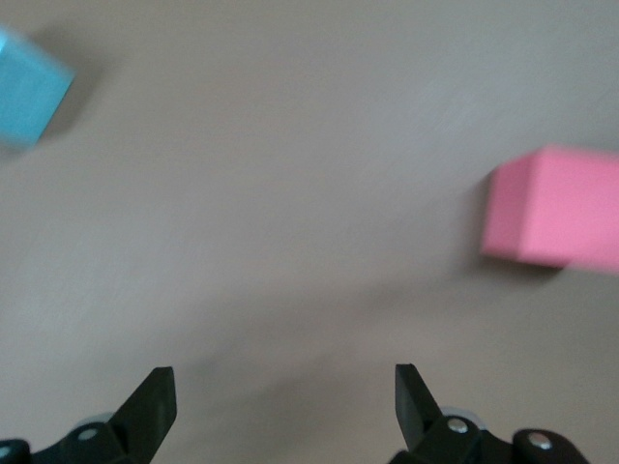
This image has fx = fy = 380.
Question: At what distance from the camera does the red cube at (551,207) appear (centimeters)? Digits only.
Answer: 19.2

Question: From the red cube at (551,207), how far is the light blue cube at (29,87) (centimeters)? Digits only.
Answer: 34.3

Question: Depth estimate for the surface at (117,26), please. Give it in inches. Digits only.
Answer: 11.2

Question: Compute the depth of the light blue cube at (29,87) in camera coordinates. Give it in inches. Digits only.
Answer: 10.3

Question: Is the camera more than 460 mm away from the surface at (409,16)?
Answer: no

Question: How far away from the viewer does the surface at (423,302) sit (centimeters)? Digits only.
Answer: 26.3

